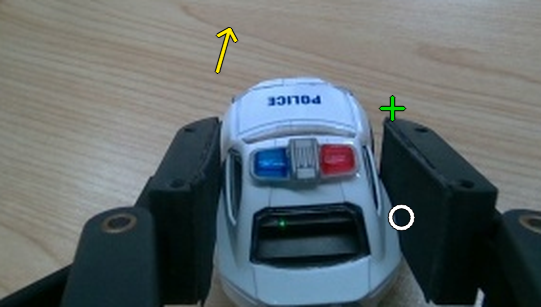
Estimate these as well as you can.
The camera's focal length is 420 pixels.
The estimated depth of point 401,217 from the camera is 86 mm.
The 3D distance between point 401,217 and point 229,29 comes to 100 mm.
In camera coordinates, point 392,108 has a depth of 132 mm.
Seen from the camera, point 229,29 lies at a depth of 154 mm.
